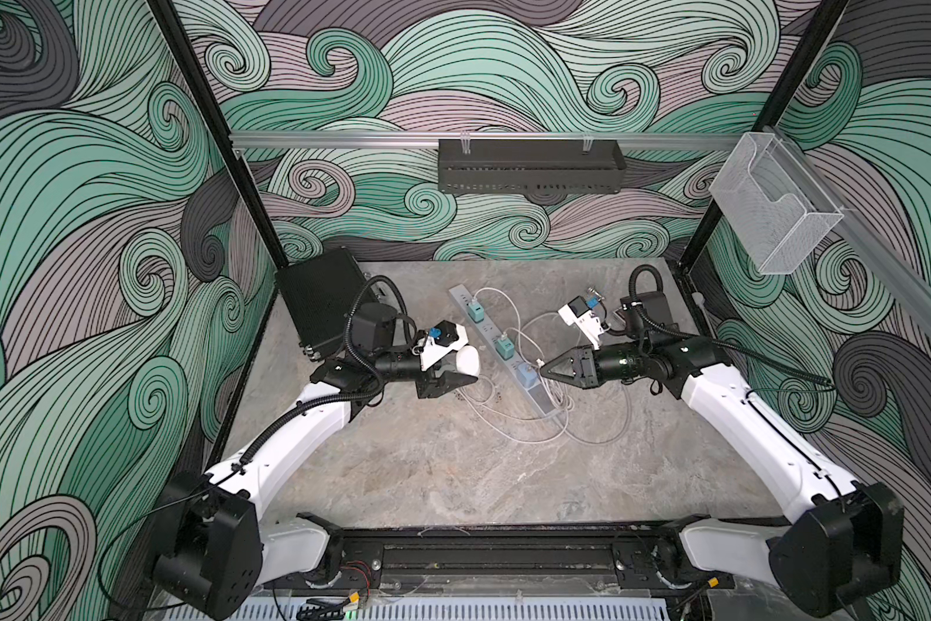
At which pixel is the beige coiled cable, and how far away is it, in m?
(559, 441), 0.899 m
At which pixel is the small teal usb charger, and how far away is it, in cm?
(477, 314), 103.5 cm
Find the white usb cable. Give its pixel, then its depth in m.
(567, 415), 0.930 m
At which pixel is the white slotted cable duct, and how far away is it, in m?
(345, 613), 0.708 m
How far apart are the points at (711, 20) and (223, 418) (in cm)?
130.6
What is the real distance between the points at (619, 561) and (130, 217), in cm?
102.6
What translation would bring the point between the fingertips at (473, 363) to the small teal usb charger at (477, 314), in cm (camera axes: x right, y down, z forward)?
1.5, -7.8, 27.7
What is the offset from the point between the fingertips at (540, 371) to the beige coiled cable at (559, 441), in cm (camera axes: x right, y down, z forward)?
6.8, 17.7, 16.3
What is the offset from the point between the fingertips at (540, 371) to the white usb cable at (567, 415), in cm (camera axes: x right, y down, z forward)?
9.3, 13.0, 19.3
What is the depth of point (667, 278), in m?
1.213
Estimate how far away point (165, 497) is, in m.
0.412
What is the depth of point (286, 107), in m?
0.937
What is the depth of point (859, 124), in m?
0.745
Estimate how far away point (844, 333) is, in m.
0.768
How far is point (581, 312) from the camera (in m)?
0.695
